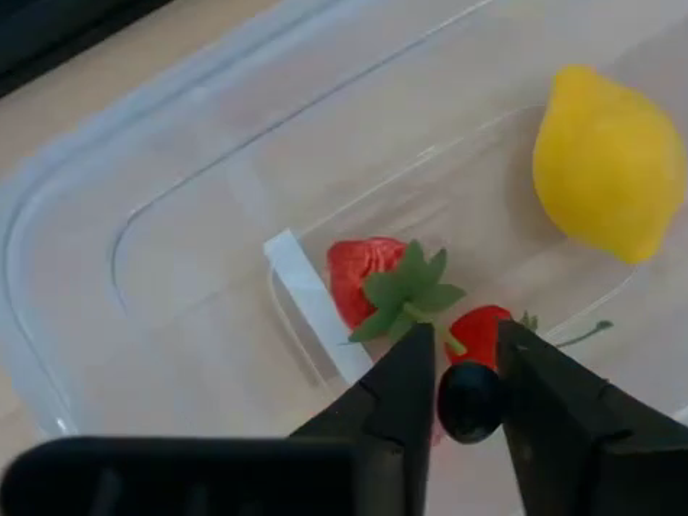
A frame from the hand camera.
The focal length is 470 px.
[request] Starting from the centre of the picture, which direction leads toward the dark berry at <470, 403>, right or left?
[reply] Right.
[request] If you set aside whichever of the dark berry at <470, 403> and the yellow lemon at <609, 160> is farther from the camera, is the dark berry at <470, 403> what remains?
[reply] Yes.
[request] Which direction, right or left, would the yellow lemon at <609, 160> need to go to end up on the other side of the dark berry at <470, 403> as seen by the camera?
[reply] Left.
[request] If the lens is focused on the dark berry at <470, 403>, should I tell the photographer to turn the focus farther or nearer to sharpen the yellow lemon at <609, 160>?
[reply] Farther.
